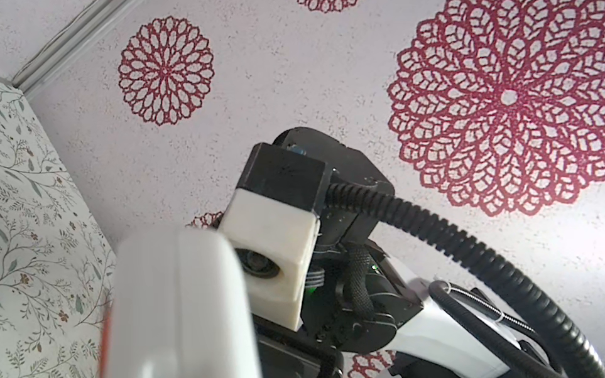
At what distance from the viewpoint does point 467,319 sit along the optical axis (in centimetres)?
38.8

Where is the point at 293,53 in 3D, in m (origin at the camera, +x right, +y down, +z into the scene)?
(-0.029, -0.243, 0.857)

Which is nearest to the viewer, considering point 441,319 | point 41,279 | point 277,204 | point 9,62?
point 277,204

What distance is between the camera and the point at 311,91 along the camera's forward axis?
85.7 cm

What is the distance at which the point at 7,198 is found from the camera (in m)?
0.538

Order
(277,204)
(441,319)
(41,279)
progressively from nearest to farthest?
1. (277,204)
2. (441,319)
3. (41,279)

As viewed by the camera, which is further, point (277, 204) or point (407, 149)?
point (407, 149)

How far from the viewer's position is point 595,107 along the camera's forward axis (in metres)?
0.859

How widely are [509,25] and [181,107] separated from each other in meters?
0.584

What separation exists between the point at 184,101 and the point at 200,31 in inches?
5.33

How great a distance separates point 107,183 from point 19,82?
0.283 metres

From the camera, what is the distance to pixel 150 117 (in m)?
0.847

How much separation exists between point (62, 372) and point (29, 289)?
0.371ft

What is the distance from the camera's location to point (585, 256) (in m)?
0.861

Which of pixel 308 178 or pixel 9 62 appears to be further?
pixel 9 62

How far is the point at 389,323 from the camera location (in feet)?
1.025

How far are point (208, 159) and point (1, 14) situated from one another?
0.459 m

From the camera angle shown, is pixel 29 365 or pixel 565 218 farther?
pixel 565 218

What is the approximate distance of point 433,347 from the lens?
1.315 feet

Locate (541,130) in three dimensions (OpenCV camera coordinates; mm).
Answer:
(374, -86, 858)

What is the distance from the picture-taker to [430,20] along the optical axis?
0.860 meters

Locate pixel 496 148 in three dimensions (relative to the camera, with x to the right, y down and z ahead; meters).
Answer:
(0.312, -0.061, 0.858)

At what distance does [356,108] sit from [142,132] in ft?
1.393
